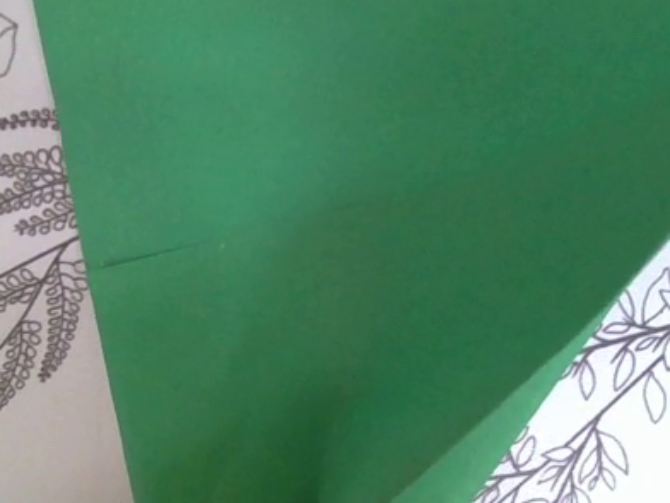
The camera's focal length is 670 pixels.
[request] Tell me the distance between the camera and the spot at (645, 60).
[reply] 96 mm.
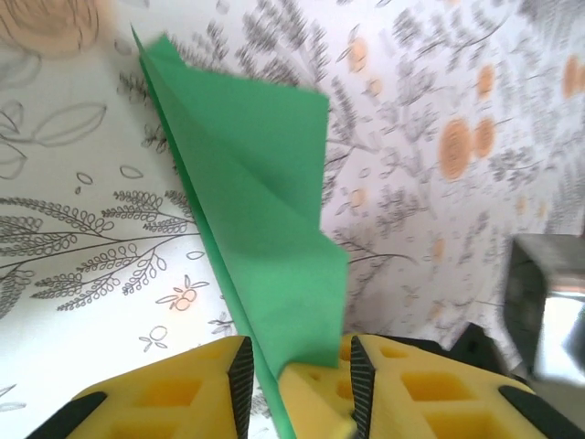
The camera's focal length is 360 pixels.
[request] Tell me the distance between the camera and the spot at (506, 373).
[reply] 149 mm.
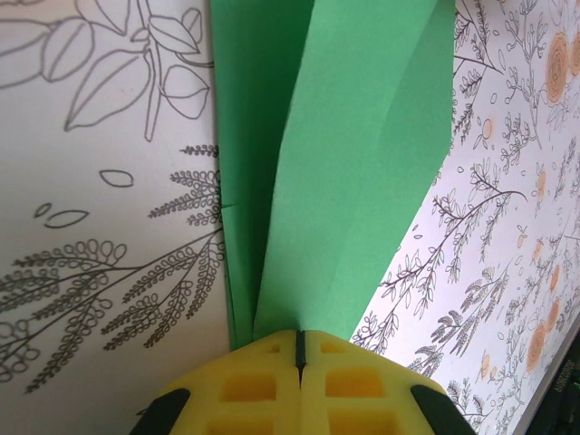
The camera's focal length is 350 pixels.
[request] Tell me the distance between the camera and the spot at (507, 410).
[reply] 249 mm.
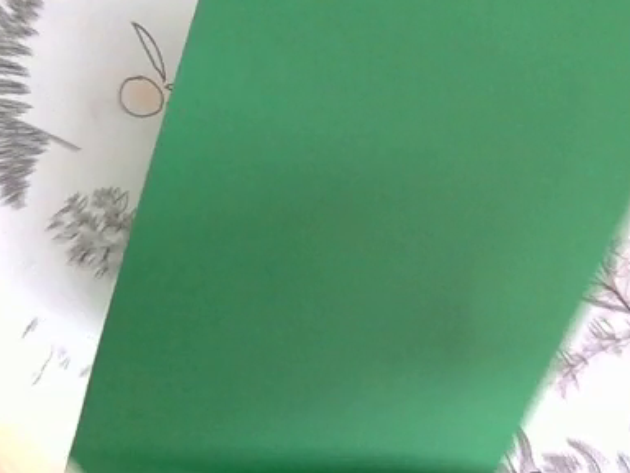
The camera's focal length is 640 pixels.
[request] Tell me the distance between the camera and the spot at (616, 380).
[reply] 172 mm.
